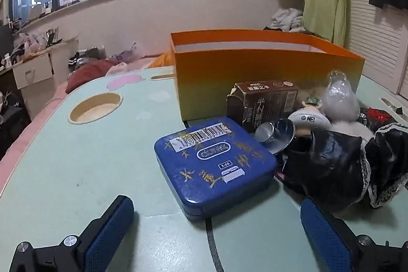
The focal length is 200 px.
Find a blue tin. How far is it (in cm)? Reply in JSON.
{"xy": [214, 163], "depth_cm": 11.5}
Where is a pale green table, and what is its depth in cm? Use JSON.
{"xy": [119, 157], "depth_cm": 14.8}
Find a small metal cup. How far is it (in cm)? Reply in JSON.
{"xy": [273, 133], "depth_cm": 13.5}
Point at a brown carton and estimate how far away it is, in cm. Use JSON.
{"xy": [262, 103], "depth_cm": 15.4}
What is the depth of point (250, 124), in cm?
16.2
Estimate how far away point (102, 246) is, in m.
0.07
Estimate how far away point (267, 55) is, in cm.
15.9
